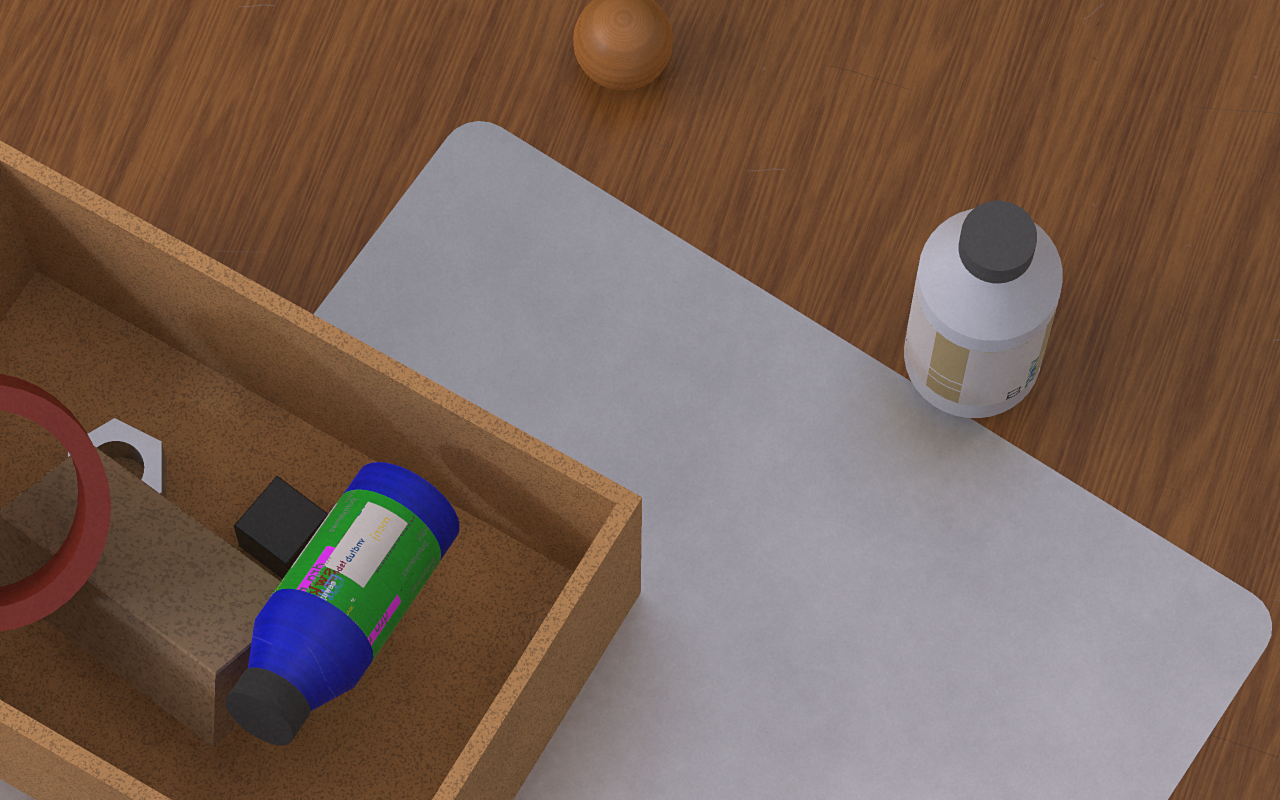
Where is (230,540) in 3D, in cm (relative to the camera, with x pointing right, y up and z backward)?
(-16.9, -5.8, -168.1)

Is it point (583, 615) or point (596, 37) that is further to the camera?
point (596, 37)

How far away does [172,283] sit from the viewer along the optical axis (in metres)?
1.63

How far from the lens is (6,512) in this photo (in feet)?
5.29

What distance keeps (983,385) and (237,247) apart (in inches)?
12.76

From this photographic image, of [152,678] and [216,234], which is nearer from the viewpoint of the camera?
[152,678]

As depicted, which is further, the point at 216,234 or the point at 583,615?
the point at 216,234

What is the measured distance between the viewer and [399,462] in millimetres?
1677

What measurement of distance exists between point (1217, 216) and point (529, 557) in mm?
331

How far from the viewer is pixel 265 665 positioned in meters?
1.54

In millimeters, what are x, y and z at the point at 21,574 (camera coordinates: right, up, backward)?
(-248, -70, -1627)

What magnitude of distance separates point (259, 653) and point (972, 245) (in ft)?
1.05

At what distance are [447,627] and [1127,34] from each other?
0.40 metres

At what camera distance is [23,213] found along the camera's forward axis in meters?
1.66

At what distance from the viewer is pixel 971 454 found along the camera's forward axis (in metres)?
1.70

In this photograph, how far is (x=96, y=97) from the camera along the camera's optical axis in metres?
1.76

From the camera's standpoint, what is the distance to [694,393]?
1708 millimetres
